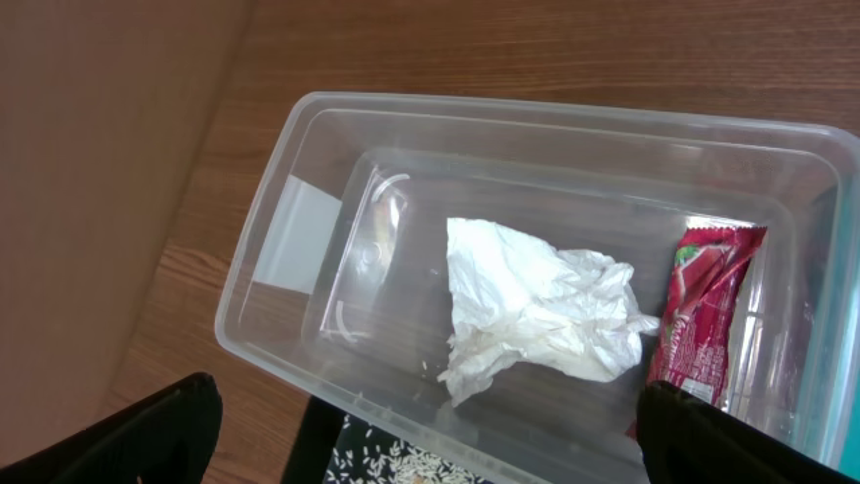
Operator: How far is the white tissue from the end effector fingertips? [inches]
Robot: approximately 7.5 inches
Operator: How far is the fingertip position from the red wrapper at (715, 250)? [inches]
Robot: approximately 9.2 inches
